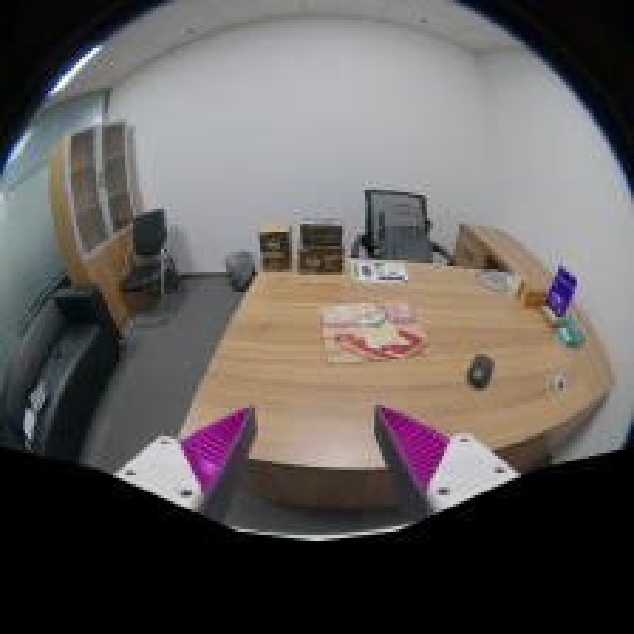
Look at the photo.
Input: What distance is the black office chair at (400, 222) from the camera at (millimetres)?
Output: About 1366 millimetres
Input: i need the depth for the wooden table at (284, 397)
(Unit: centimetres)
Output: About 46.4 centimetres
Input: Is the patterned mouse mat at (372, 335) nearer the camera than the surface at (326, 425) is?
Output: No
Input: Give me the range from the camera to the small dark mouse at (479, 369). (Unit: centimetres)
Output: About 45.8 centimetres
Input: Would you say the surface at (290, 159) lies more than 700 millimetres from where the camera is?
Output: Yes
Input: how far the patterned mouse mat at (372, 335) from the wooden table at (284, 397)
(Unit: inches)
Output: About 10.4 inches
